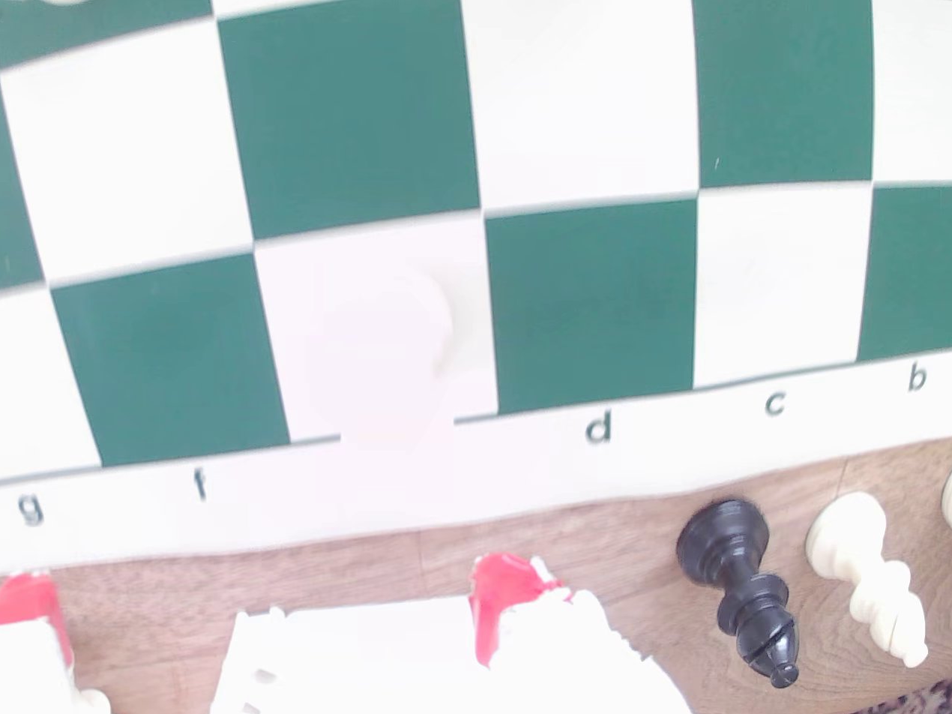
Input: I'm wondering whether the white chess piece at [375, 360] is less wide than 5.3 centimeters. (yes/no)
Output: Yes.
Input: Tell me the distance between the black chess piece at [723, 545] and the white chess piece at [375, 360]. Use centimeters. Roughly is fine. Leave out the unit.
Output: 8
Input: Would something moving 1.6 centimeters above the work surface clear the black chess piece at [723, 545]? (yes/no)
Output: No.
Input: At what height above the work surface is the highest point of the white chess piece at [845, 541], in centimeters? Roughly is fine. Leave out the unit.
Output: 4
